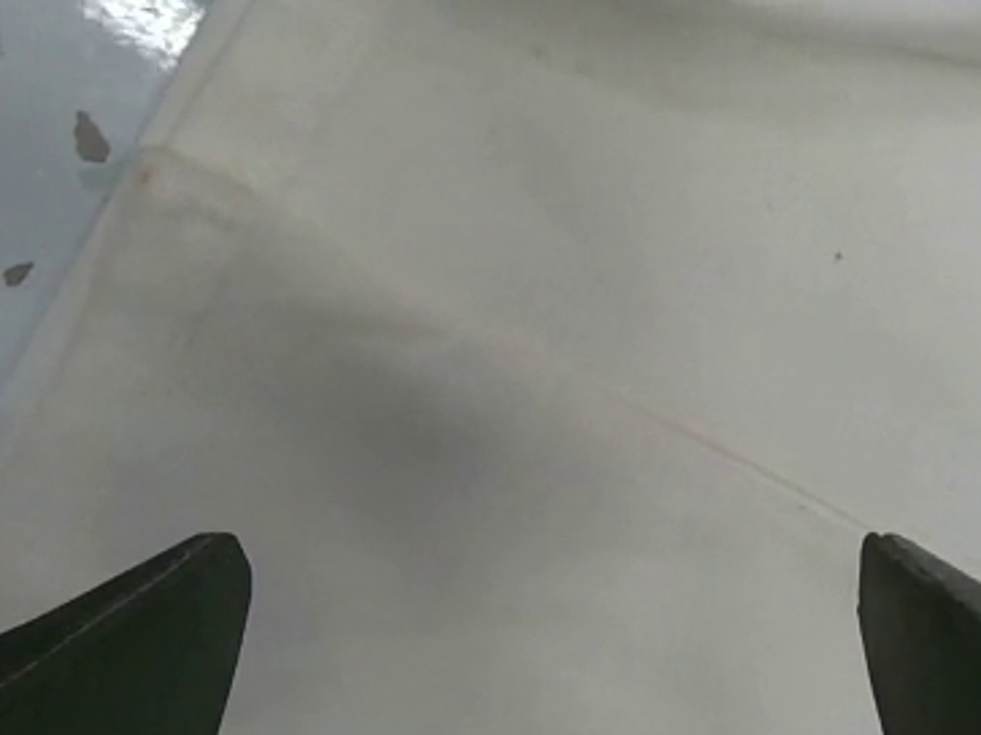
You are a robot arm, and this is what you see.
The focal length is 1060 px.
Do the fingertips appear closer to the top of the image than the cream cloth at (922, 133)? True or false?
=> False
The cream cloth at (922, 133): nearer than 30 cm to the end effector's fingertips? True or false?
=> True
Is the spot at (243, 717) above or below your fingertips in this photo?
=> Below
